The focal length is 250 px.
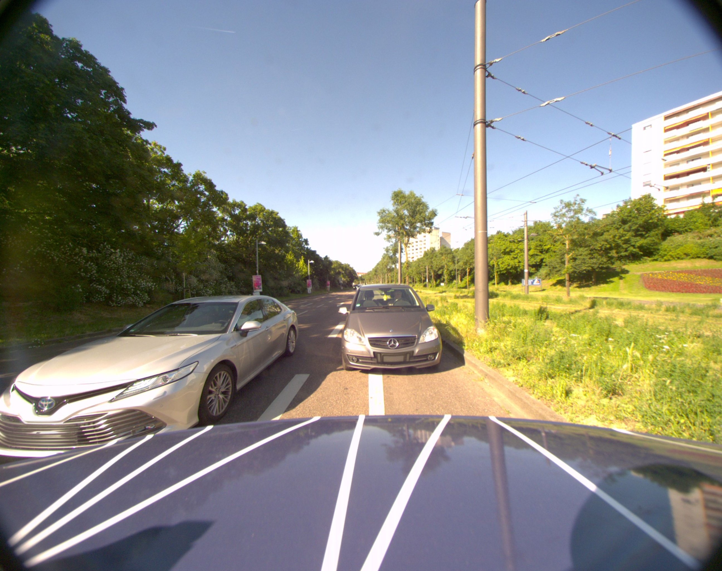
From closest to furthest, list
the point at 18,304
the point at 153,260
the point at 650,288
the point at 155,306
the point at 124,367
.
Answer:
the point at 124,367, the point at 18,304, the point at 155,306, the point at 153,260, the point at 650,288

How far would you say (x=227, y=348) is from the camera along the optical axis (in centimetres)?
346

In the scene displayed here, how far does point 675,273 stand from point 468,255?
23603 mm

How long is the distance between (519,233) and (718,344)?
6149 cm

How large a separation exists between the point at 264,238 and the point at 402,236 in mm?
22273

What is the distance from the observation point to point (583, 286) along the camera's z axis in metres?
35.2

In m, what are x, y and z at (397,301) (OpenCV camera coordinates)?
(0.82, 0.31, 6.00)

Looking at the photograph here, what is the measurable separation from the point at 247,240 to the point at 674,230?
59251 millimetres

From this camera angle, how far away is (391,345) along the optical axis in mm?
4089

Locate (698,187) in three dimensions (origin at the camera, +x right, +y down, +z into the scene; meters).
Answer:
(72.94, -21.88, 55.06)

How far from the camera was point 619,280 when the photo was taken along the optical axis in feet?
110

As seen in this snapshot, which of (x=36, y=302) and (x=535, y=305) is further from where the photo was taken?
(x=535, y=305)

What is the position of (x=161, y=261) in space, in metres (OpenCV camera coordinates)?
(-15.61, -2.07, 19.70)

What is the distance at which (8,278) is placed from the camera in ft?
36.0

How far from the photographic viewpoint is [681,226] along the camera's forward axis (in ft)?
118

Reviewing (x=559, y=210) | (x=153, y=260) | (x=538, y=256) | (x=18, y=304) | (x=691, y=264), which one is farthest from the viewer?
(x=538, y=256)

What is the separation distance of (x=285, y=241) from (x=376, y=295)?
26608mm

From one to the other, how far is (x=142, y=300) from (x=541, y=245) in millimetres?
55741

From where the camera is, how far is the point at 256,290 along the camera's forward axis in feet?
81.8

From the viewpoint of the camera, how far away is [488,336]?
5744 millimetres

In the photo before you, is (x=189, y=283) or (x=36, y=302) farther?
(x=189, y=283)

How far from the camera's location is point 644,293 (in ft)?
92.2

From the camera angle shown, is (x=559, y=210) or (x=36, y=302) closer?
(x=36, y=302)
